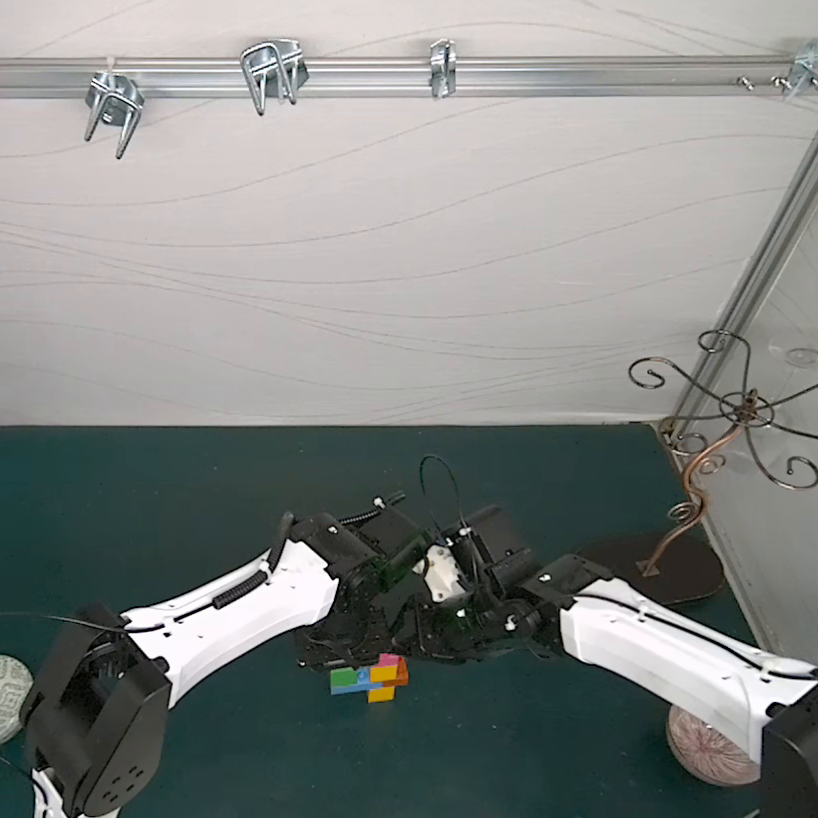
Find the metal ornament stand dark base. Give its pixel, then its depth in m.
(656, 564), 1.029 m
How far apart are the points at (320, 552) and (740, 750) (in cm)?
33.2
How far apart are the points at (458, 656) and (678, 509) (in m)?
0.380
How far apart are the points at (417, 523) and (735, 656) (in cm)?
28.8
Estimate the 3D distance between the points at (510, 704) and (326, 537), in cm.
44.1
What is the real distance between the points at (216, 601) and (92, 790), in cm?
15.0
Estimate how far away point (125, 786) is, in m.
0.499
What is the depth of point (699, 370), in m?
1.171
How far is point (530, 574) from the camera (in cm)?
66.0
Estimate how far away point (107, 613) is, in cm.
51.6
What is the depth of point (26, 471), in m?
1.203
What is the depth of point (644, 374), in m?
0.849
